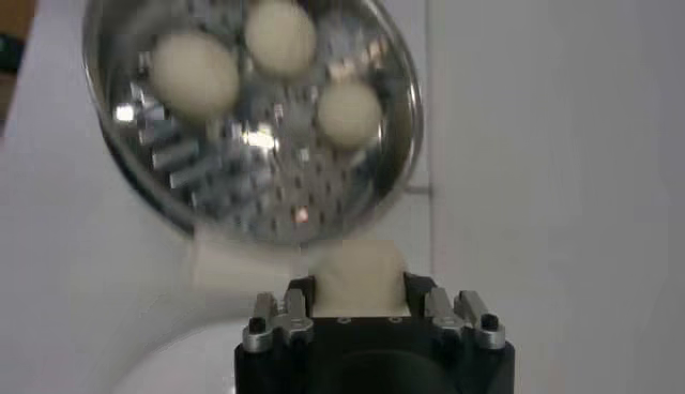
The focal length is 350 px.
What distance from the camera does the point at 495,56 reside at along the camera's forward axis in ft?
1.921

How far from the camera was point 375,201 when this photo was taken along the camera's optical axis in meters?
0.357

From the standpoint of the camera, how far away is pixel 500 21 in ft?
1.926

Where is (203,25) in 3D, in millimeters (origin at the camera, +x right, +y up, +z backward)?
(-147, 185, -364)

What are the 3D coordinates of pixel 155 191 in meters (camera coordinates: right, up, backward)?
(-0.152, 0.010, -0.282)

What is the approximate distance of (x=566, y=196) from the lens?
44.9cm

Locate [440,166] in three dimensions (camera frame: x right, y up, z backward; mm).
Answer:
(176, 68, -651)

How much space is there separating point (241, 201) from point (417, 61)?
50.7cm

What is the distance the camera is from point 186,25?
349 millimetres

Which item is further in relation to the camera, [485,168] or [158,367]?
[485,168]

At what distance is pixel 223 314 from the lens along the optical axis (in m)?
0.447

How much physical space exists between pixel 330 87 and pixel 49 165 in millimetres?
330

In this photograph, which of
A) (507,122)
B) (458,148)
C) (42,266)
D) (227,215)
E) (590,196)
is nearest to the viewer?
(227,215)

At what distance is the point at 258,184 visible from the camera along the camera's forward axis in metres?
0.354

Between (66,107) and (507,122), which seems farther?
(507,122)

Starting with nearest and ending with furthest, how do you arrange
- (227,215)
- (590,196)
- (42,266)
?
(227,215) < (42,266) < (590,196)

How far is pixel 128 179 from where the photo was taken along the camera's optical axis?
0.288 metres

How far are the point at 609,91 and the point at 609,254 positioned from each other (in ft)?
0.655

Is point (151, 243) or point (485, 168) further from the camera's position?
point (485, 168)

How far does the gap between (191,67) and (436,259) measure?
18.90 inches

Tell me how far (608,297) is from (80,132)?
629 mm

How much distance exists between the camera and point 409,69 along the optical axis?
38.7 cm

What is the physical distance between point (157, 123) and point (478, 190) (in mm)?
459
